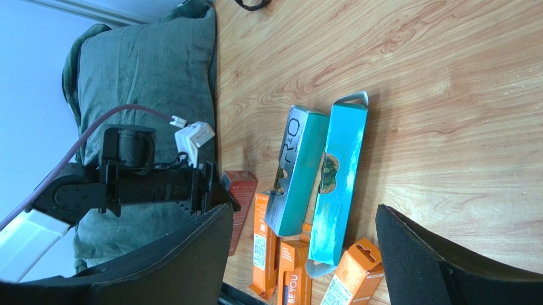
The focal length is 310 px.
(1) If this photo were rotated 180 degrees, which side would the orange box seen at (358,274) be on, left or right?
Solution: left
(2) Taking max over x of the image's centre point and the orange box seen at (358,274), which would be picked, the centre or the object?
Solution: the object
